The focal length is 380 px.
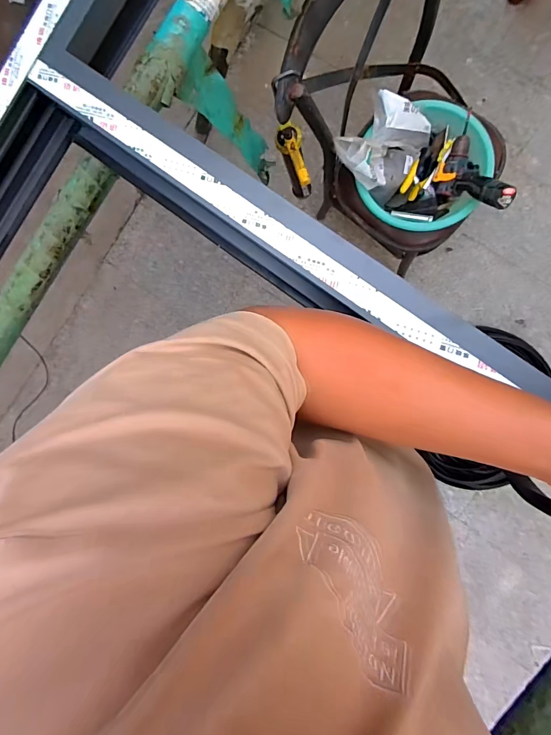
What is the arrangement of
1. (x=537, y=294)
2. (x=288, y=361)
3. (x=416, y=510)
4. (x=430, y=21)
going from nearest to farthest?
1. (x=288, y=361)
2. (x=416, y=510)
3. (x=430, y=21)
4. (x=537, y=294)

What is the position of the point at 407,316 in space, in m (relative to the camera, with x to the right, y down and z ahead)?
(0.123, -0.052, 0.360)

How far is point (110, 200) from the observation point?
152.4 cm

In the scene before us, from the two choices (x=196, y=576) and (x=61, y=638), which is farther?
(x=196, y=576)

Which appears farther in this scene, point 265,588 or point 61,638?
point 265,588

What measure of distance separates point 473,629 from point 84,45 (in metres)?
2.029

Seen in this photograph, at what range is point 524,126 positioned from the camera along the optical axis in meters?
1.356

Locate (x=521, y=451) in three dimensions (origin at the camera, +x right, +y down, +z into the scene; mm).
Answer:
(172, 55, 284)

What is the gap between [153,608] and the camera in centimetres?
13.2

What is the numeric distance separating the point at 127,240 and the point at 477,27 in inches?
61.56

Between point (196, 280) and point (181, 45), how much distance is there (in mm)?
1133

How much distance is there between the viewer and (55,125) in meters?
0.438

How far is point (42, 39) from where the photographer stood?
37.2 cm

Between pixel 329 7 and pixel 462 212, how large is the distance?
0.536m

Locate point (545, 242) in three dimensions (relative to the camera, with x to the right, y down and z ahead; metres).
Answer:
(0.976, -0.468, 1.374)

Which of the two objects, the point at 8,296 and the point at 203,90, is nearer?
the point at 8,296

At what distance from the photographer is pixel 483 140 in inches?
34.69

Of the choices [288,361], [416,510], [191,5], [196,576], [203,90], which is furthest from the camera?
[203,90]

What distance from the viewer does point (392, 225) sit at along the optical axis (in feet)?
3.178

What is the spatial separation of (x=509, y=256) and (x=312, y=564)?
5.086 feet

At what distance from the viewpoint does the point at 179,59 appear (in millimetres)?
442

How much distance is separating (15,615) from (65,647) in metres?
0.016

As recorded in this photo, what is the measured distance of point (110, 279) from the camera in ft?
5.273
